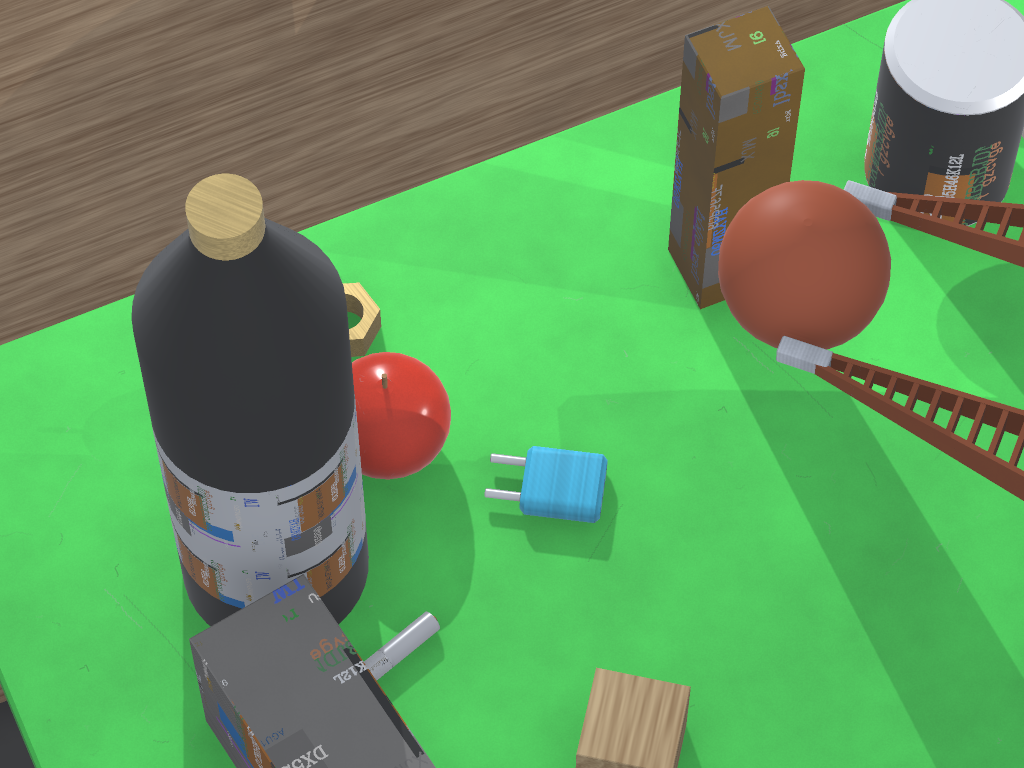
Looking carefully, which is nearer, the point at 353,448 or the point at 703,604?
the point at 353,448

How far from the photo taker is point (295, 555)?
4.631 ft

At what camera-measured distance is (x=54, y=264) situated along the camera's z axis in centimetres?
195.2

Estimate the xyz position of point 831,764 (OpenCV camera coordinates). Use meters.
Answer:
(0.146, 0.174, 1.460)

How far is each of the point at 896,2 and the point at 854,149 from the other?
1.726 ft

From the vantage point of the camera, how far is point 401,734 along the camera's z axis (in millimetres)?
1369

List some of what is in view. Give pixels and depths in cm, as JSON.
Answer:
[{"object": "battery", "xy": [402, 645], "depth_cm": 147.8}, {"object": "can", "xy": [948, 101], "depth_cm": 150.8}]

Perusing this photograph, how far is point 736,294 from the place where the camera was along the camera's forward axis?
4.009 feet

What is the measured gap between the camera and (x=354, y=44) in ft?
6.227

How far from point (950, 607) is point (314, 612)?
0.309 m

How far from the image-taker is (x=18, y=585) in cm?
150.5

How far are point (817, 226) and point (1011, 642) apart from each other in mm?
355

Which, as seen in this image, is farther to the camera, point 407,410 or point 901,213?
point 407,410

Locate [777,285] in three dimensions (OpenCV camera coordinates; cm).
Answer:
(10.0, -3.7, 120.7)

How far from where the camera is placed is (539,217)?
1606 millimetres

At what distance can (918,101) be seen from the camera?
4.965 feet

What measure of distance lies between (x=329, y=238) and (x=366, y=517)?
0.520 ft

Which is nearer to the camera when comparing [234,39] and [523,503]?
[523,503]
